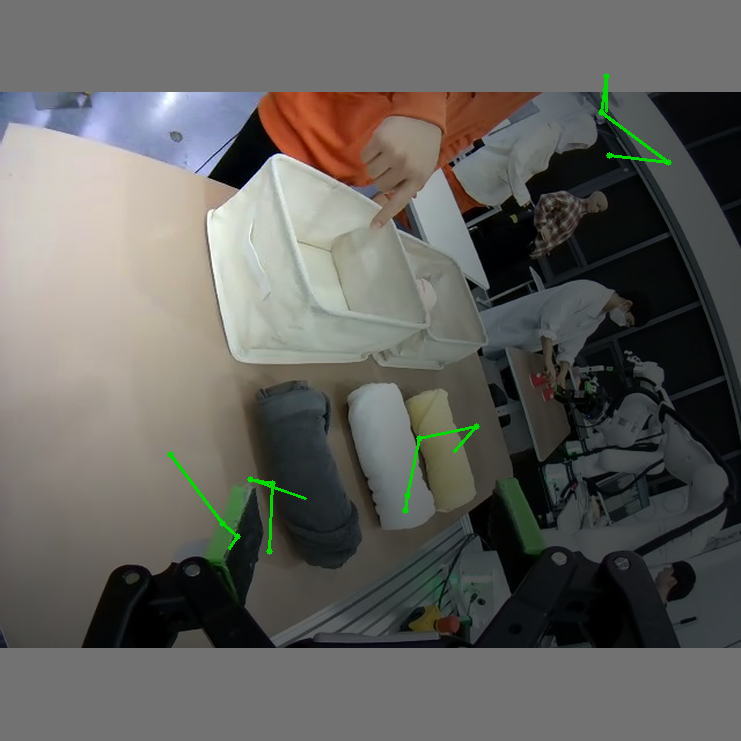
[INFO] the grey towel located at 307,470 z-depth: 42.7 centimetres
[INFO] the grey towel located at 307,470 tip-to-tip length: 21.0 centimetres
